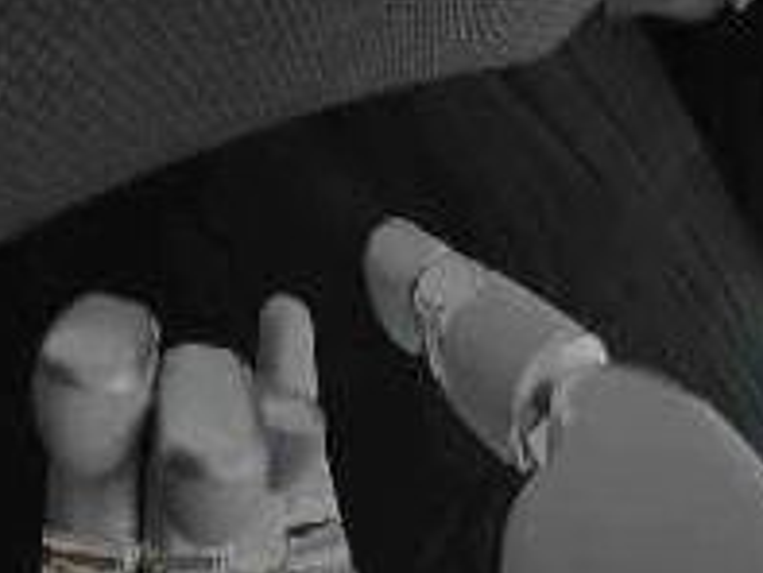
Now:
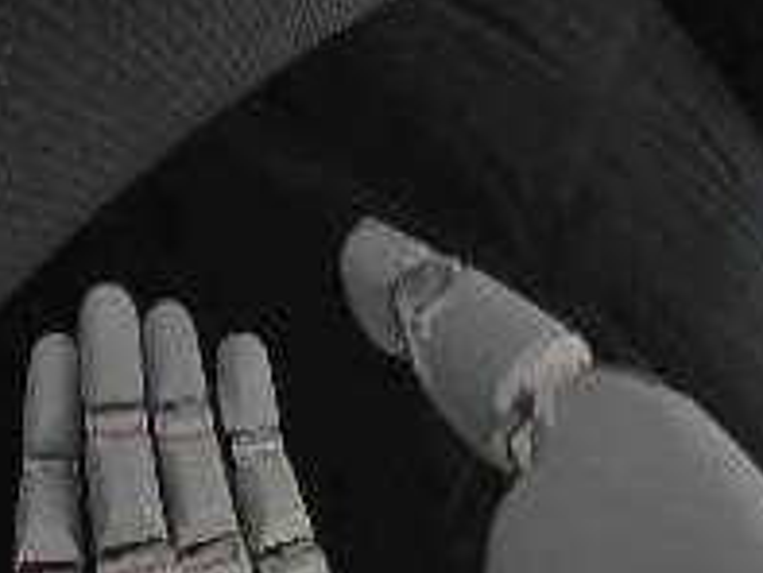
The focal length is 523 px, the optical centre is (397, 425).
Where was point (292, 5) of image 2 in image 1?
[376, 46]
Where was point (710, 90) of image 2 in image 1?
[740, 251]
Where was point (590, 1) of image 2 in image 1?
[644, 133]
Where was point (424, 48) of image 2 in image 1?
[480, 127]
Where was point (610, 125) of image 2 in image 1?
[638, 256]
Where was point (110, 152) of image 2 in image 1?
[184, 118]
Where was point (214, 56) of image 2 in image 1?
[298, 66]
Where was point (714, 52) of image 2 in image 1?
[751, 216]
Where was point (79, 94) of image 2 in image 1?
[173, 53]
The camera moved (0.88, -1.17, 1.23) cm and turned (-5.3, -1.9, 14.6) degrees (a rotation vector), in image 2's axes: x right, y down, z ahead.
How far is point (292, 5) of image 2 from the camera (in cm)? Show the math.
Same point in image 1: (376, 46)
Lens distortion: too large to triangulate
Depth ~ 33.1 cm
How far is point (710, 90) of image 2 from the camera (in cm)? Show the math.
Same point in image 1: (740, 251)
Lens distortion: too large to triangulate
Depth ~ 185.9 cm
